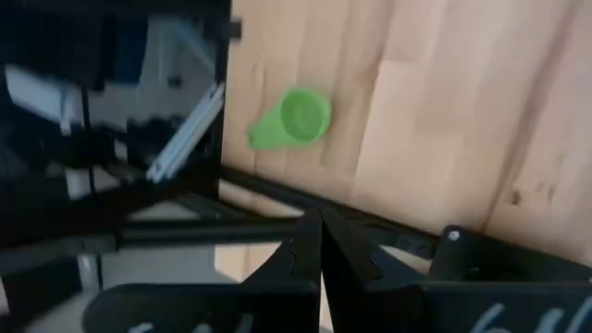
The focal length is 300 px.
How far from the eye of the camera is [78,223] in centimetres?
25.4

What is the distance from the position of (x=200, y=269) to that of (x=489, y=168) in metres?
0.448

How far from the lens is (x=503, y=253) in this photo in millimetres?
268

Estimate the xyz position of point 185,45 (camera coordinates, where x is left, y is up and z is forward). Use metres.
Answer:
(0.151, 0.171, 0.418)

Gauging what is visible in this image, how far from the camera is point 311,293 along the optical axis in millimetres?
35

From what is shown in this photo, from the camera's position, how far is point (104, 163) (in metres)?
0.519

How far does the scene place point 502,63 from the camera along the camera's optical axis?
26.0 centimetres

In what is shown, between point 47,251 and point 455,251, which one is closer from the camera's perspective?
point 47,251

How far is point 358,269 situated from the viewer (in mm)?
64

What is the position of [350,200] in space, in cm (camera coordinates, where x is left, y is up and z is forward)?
(-6.7, -3.8, 36.1)

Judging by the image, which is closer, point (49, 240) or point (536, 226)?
point (49, 240)

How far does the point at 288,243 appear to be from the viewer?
7.6cm

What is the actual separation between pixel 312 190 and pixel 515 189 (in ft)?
0.693

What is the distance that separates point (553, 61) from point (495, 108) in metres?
0.052

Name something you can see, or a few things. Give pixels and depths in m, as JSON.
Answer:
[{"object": "green cup", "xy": [293, 118], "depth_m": 0.341}]

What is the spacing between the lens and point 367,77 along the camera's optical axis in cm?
31.7

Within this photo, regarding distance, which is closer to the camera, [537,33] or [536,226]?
[537,33]

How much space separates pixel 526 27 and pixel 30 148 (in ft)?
2.044
